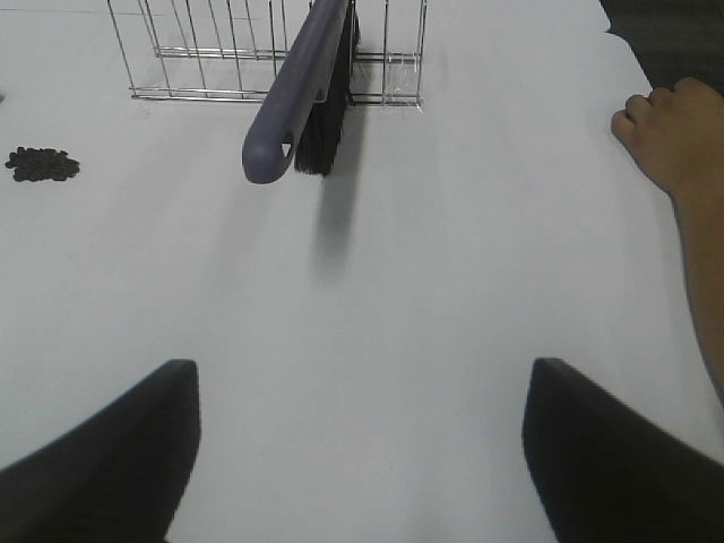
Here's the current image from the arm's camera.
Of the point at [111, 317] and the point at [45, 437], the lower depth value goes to the point at [45, 437].
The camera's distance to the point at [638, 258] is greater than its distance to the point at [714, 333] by seven centimetres.
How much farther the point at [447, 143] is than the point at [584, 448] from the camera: forty-six centimetres.
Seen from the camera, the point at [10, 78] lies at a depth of fifty-nine centimetres.
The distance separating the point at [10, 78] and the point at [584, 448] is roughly sixty-eight centimetres.
